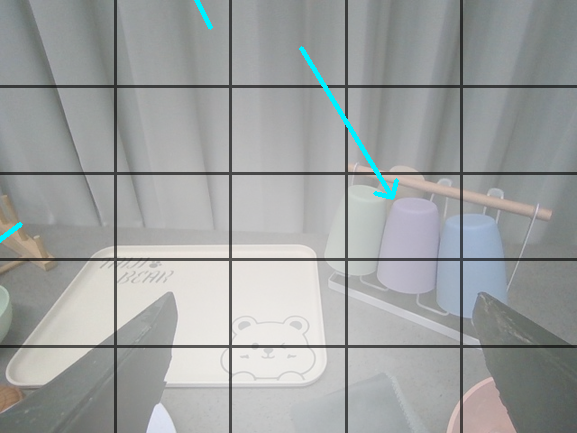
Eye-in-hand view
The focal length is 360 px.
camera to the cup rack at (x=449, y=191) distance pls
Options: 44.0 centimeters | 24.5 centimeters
44.0 centimeters
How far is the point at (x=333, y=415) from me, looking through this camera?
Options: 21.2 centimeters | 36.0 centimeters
36.0 centimeters
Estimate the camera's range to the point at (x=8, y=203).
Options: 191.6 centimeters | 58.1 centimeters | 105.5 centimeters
58.1 centimeters
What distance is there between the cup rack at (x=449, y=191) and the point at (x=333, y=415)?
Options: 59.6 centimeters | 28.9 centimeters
28.9 centimeters
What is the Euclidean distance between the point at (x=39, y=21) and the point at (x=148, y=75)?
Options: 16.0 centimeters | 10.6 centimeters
16.0 centimeters
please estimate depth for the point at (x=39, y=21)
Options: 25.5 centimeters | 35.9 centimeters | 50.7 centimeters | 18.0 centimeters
50.7 centimeters
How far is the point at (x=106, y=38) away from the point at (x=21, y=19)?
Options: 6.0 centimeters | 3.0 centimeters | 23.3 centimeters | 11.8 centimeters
11.8 centimeters
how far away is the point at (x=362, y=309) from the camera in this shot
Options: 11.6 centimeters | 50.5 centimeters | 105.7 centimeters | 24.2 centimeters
50.5 centimeters
